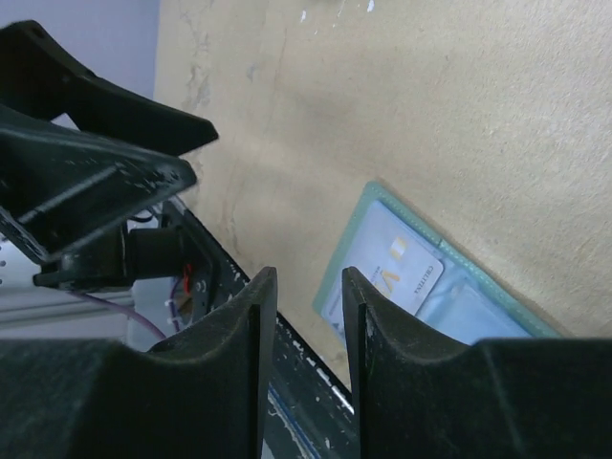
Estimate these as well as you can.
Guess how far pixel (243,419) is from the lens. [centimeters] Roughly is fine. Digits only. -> 8
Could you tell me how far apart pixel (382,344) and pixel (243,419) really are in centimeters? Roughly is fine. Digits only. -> 3
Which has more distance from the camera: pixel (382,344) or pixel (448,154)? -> pixel (448,154)
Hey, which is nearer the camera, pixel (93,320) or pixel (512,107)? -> pixel (512,107)
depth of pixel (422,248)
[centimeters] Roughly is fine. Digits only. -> 19
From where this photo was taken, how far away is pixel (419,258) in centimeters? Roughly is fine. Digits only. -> 19
